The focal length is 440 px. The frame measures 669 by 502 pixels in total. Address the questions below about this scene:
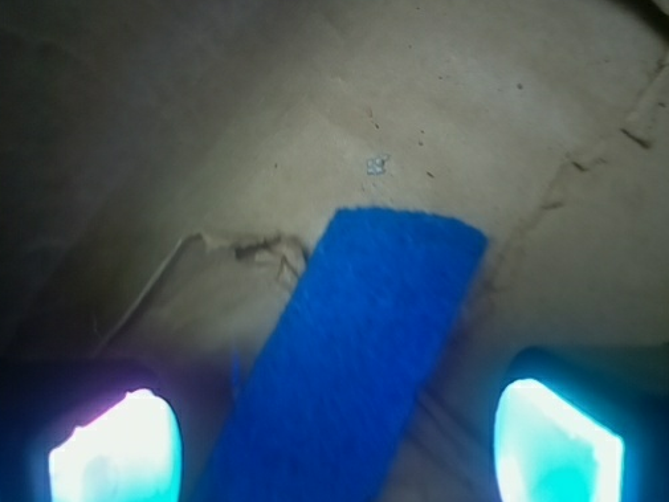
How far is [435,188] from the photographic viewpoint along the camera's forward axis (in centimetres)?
10.2

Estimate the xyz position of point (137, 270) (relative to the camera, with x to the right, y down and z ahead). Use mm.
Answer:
(-48, 5, 104)

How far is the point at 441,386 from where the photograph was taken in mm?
99

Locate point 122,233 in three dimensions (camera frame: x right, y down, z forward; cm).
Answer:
(-5.0, -0.4, 10.1)

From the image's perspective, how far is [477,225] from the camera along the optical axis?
0.100 m

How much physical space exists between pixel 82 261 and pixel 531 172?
0.347 ft

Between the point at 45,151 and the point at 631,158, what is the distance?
0.414 feet

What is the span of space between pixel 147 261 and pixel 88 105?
3.8 cm

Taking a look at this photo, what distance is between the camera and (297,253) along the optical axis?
103mm

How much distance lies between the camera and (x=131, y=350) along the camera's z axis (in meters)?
0.103

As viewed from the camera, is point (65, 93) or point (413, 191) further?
point (413, 191)

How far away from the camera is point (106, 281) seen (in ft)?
0.335

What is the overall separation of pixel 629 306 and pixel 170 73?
11.5 cm

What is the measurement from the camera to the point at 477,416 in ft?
0.321

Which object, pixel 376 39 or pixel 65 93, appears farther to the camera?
pixel 376 39

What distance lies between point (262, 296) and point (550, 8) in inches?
3.81

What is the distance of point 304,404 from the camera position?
3.20 inches

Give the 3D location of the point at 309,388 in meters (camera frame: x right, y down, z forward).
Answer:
(-0.005, 0.026, 0.082)

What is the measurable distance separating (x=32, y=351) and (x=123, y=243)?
3.3 cm

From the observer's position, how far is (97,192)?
0.095 m
